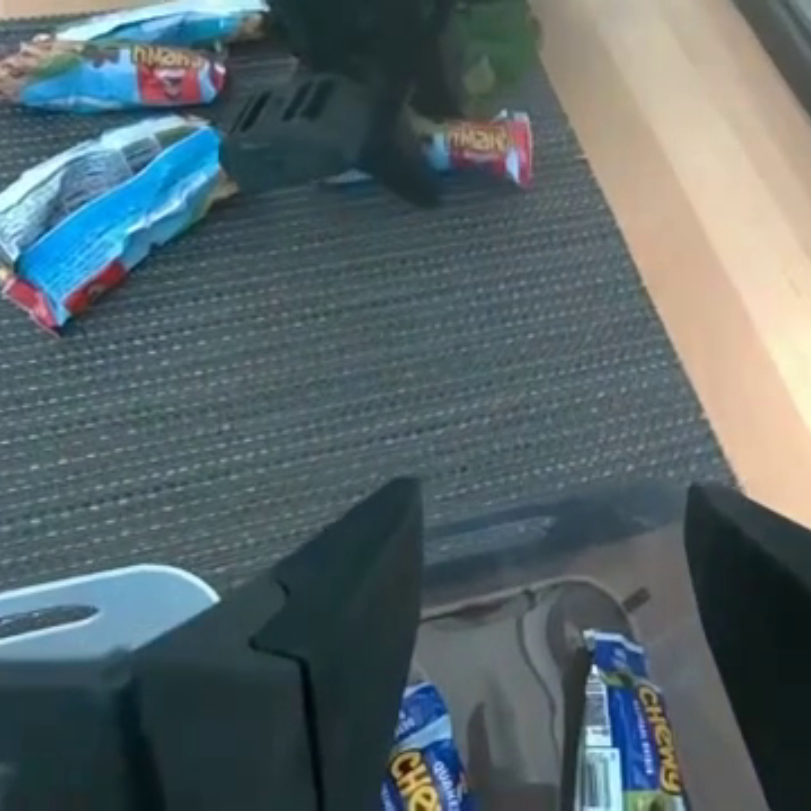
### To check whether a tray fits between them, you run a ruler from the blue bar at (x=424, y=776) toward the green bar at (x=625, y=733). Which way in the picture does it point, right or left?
right

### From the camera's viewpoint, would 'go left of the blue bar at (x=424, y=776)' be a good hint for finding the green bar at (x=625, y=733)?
no

